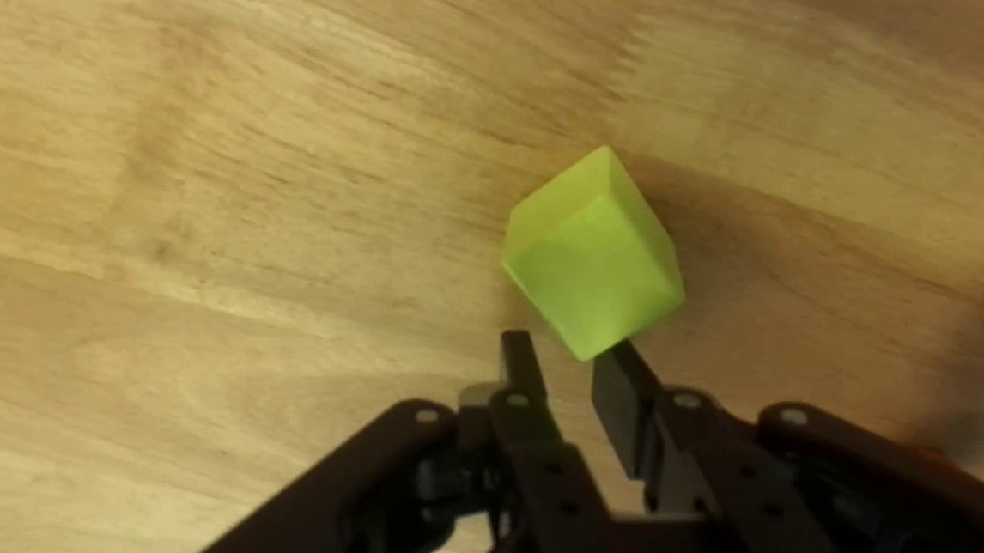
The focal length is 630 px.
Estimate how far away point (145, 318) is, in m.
0.181
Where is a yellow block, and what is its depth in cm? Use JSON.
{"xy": [596, 272], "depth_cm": 13.1}
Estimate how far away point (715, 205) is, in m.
0.161
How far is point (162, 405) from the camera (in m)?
0.196
